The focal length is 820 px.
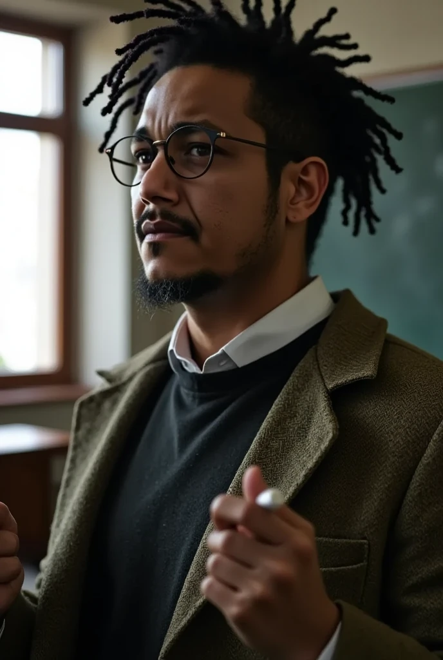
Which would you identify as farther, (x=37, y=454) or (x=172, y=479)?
(x=37, y=454)

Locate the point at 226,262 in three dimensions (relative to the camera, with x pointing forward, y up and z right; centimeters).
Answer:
(128, 10, 1)

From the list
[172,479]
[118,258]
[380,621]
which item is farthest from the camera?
[118,258]

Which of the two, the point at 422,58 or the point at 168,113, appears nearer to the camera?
the point at 168,113

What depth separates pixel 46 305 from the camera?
387 cm

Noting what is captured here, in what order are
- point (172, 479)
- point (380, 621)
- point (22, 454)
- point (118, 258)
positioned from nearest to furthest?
point (380, 621) < point (172, 479) < point (22, 454) < point (118, 258)

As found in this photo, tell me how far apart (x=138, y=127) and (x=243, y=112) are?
0.18m

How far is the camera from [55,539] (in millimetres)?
1371

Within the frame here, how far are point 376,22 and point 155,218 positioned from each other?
1966 mm

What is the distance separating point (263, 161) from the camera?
1326 mm

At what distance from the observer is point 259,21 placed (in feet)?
4.84

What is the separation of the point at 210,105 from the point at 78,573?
759 mm

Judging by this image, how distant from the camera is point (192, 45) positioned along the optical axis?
139 cm

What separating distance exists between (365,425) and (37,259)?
2957mm

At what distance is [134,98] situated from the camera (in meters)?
1.64

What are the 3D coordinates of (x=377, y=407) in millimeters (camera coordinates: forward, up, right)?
(1124, -106, 213)

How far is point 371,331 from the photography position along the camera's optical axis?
126 centimetres

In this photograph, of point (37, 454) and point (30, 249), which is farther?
point (30, 249)

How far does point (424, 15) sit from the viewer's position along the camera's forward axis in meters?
2.75

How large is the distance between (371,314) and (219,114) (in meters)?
0.40

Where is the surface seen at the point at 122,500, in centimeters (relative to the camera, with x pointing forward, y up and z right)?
(133, -27, -16)

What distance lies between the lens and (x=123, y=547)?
49.8 inches

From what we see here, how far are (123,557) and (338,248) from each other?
1956 mm
